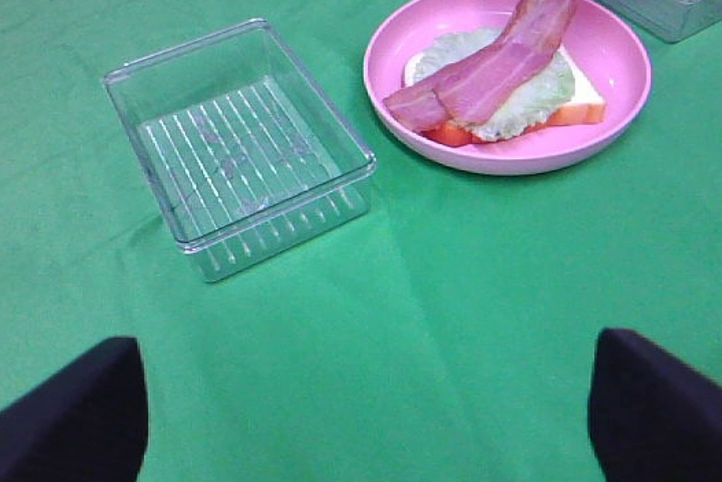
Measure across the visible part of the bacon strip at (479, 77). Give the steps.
True size ≈ 15.1 cm
Opposite edges: (411, 128), (574, 7)
Apparent size = √((574 - 411)² + (128 - 7)²) = 203 px
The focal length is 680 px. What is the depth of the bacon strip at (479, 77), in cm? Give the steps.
Depth = focal length · true size / apparent size = 680 · 15.1 / 203 = 50.6 cm
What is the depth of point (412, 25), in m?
0.564
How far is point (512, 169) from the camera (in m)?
0.459
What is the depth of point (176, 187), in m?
0.491
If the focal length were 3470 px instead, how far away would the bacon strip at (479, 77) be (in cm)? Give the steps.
Depth = focal length · true size / apparent size = 3470 · 15.1 / 203 = 258.1 cm
